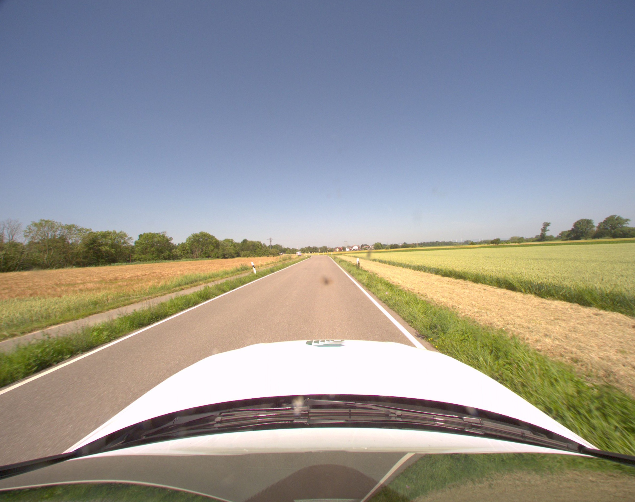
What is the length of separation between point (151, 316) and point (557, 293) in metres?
12.7

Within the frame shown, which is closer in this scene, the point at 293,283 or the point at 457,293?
the point at 457,293

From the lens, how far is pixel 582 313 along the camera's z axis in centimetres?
660

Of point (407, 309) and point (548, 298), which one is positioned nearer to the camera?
point (407, 309)

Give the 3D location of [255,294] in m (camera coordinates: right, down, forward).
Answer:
(-2.49, 1.68, 8.93)

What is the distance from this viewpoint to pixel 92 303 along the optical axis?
9525mm

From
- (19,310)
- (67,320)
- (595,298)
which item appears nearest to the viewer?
(595,298)

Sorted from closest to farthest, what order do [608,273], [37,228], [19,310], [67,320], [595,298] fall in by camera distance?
1. [595,298]
2. [67,320]
3. [19,310]
4. [608,273]
5. [37,228]

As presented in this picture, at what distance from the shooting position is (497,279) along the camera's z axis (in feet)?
36.8

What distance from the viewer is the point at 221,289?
1014 centimetres

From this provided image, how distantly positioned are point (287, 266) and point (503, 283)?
21.2 m

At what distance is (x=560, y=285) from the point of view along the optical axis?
26.9ft

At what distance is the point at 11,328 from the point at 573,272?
73.5ft

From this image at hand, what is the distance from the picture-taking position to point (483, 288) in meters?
11.0

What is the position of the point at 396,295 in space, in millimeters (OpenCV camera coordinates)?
(2060, 1266, 6603)

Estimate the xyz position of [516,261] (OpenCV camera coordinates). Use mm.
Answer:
(16986, 1019, 20795)

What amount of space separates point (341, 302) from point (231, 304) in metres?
3.42

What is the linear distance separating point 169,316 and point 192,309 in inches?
25.4

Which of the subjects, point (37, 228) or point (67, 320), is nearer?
point (67, 320)

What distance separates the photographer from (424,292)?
940 cm

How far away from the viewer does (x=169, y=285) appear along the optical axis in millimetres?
14095

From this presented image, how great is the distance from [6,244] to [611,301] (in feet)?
335

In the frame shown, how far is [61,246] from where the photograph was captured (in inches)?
2841
